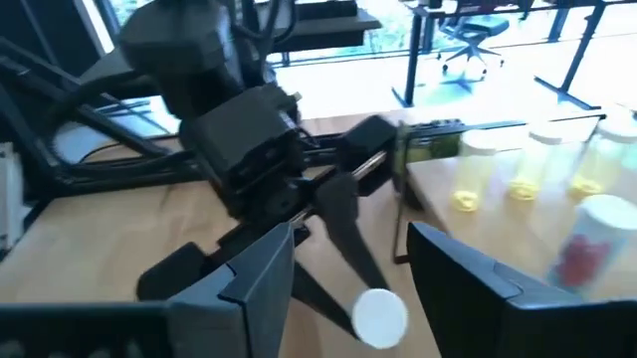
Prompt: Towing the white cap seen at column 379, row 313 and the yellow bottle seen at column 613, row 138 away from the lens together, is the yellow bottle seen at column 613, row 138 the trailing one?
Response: No

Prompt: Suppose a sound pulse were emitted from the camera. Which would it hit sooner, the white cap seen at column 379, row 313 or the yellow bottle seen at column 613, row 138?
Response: The white cap

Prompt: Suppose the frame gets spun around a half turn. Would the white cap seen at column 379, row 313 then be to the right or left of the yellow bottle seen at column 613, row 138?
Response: Right

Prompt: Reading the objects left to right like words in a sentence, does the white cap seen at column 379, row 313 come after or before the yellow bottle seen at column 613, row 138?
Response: Before

